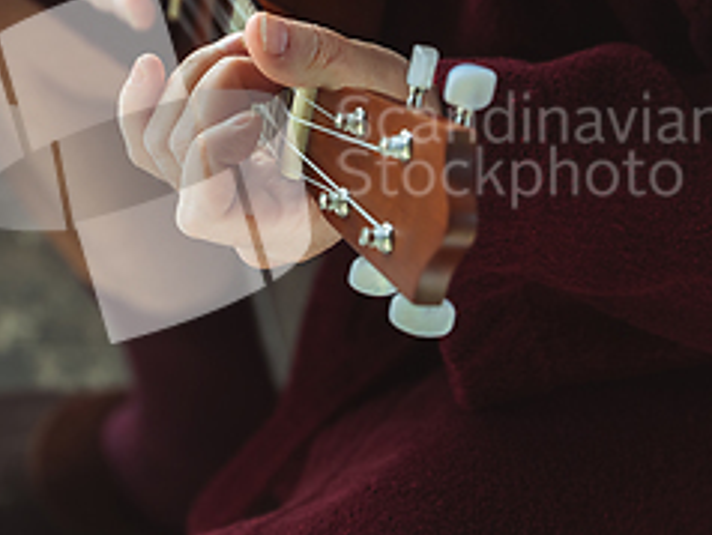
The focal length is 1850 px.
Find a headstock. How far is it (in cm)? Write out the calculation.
Location: (396, 183)
Endpoints: (417, 49), (423, 336)
Size in the image = sqrt((423 - 417)^2 + (336 - 49)^2) = 287 px
Physical size: about 10.9 cm
Distance from the camera = focal length * physical size / size in the image = 1850 * 10.9 / 287 = 70.3 cm
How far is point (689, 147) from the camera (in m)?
0.821
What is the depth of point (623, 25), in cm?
91.4
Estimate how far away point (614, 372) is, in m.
0.938
